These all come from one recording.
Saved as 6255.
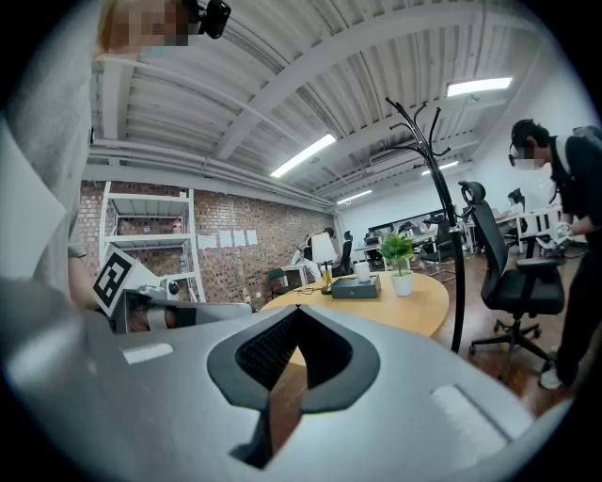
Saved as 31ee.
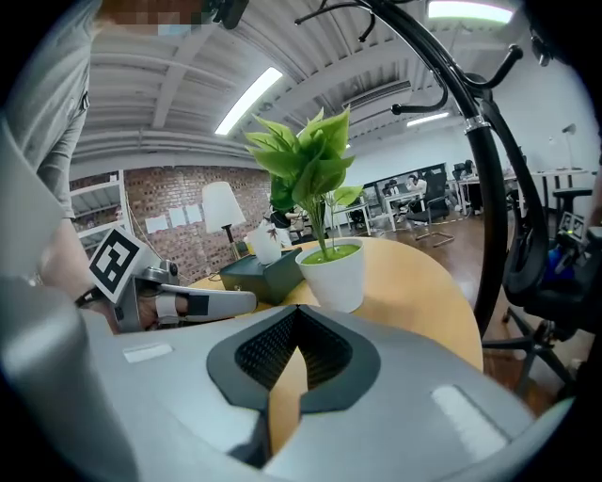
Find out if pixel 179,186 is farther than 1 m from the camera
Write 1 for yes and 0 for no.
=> 1
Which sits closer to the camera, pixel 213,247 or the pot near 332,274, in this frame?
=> The pot near 332,274.
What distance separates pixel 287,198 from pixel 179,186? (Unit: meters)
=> 2.67 m.
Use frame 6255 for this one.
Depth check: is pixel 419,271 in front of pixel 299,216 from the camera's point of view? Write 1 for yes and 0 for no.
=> 1
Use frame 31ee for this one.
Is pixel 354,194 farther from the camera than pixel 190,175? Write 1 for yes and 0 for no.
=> 0
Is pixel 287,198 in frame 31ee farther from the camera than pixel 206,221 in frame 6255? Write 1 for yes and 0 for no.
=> 0
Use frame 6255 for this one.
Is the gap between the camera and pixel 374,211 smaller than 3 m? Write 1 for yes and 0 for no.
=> 0
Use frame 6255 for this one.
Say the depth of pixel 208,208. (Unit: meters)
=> 2.25 m.
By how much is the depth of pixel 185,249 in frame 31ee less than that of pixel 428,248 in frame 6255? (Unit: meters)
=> 0.88 m.
